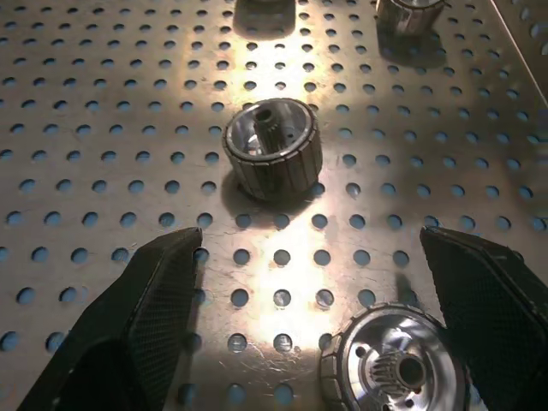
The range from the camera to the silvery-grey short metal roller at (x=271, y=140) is 12.0cm.
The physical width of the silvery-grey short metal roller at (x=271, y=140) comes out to 3.3cm.
